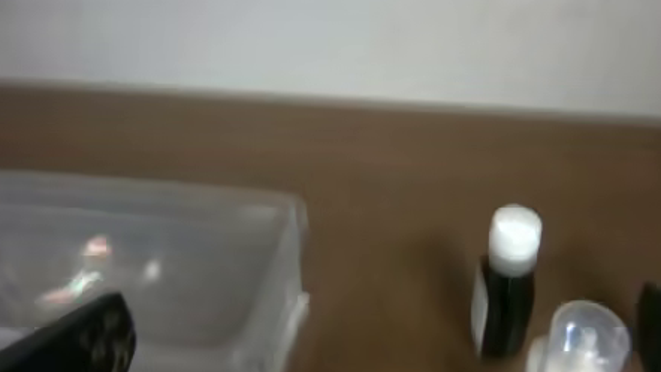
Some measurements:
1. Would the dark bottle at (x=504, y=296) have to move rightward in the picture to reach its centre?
no
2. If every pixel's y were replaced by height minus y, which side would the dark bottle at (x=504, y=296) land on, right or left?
right
